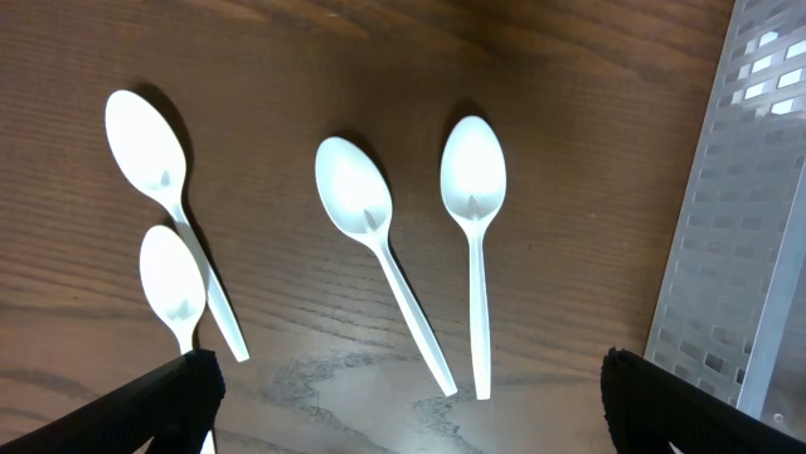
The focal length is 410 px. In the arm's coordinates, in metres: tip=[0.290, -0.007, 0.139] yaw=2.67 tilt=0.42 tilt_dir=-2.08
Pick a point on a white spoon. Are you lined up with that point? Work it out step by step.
White spoon: at (169, 269)
Spot straight below the gripper: (400, 275)
Gap right in the image ≈ -0.134 m
Gap up in the image ≈ 0.003 m
Image right, in the arm's axes = (cos(yaw), sin(yaw)) = (cos(2.67), sin(2.67)) = (-0.891, 0.454)
Image up, in the arm's axes = (-sin(yaw), cos(yaw)) = (-0.454, -0.891)
Move = gap right · image right + gap up · image up = -0.134 · (-0.891, 0.454) + 0.003 · (-0.454, -0.891) = (0.118, -0.064) m
New position = tip + move = (0.290, -0.007) + (0.118, -0.064) = (0.408, -0.071) m
Length of the move = √(0.118² + (-0.064)²) = 0.134 m
Lined up (within 0.02 m)? 0.134 ≥ 0.02, so no
